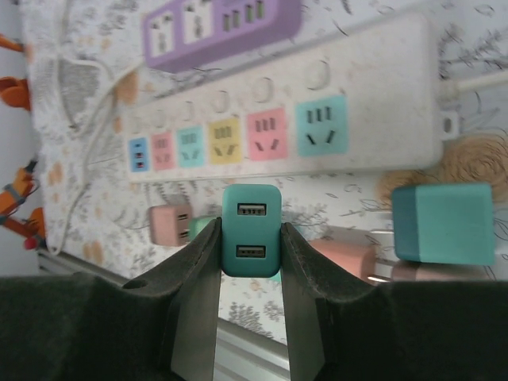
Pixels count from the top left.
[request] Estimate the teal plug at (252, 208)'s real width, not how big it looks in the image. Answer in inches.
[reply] 1.0
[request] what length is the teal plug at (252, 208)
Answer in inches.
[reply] 1.5
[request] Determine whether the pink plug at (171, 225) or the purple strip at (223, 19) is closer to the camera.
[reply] purple strip
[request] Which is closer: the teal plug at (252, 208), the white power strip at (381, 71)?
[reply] teal plug
